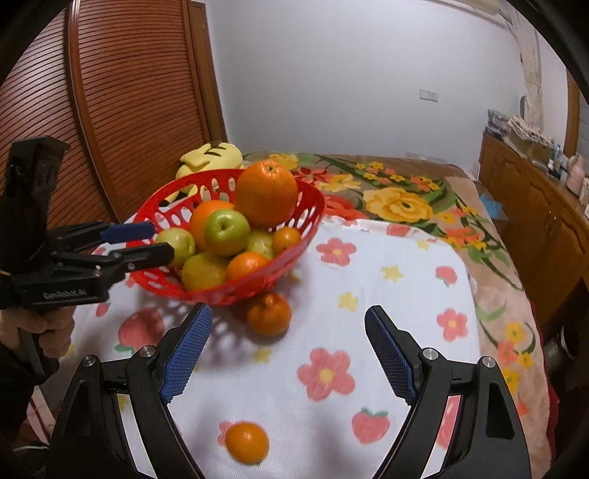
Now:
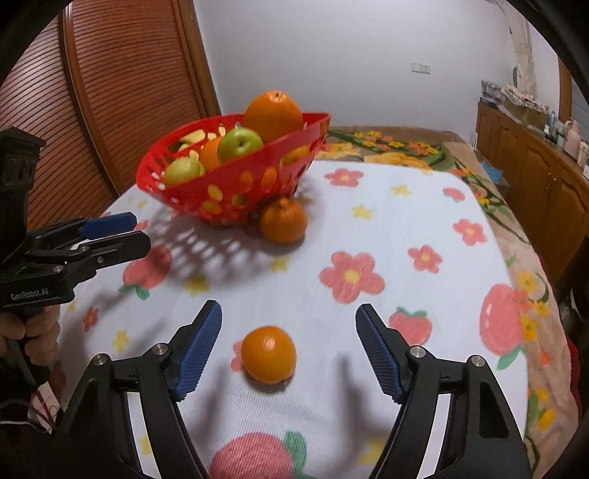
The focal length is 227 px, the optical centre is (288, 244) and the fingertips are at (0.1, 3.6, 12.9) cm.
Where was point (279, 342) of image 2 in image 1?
[255, 436]
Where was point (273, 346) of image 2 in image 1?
[250, 439]
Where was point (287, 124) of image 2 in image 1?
[278, 205]
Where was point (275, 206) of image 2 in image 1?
[260, 304]
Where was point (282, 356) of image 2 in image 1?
[257, 447]
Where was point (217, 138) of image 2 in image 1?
[208, 202]
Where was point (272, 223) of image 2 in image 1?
[256, 320]
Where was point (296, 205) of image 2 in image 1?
[281, 298]
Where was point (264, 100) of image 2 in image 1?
[256, 172]
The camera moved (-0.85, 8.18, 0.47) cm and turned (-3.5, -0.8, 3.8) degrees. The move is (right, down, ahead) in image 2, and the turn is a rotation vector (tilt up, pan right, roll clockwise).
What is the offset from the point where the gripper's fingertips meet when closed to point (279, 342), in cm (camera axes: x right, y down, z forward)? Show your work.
Match in image 1: (255, 436)
Lens distortion: too large to triangulate
Estimated depth ~ 12.7 cm
Right of the camera ~ -0.5 cm
Down from the camera ~ 5.9 cm
Offset = (right, down, depth) - fingertips = (-0.5, 5.9, 12.7) - (0.1, 3.6, 12.9) = (-0.6, 2.3, -0.2) cm
Is that point where the fingertips would close? no
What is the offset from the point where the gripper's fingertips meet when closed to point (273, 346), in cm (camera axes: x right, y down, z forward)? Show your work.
Match in image 1: (250, 439)
Lens distortion: too large to triangulate
Estimated depth ~ 12.5 cm
Right of the camera ~ -0.9 cm
Down from the camera ~ 6.0 cm
Offset = (right, down, depth) - fingertips = (-0.9, 6.0, 12.5) - (0.1, 3.6, 12.9) = (-1.0, 2.4, -0.4) cm
Is that point where the fingertips would close? no
